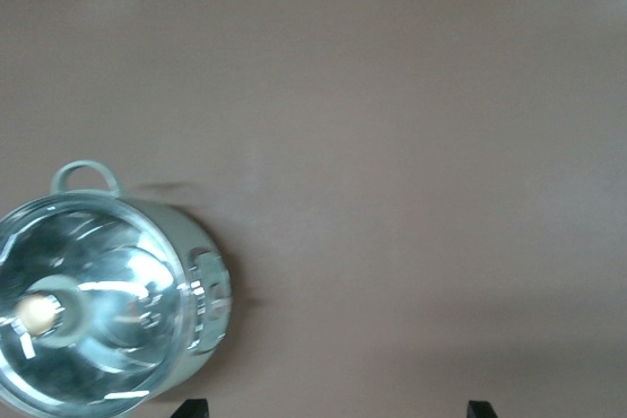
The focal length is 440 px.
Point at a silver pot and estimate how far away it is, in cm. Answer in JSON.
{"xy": [116, 287], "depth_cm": 54.1}
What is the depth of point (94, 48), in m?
0.587
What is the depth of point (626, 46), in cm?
56.8
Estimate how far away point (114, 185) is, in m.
0.467
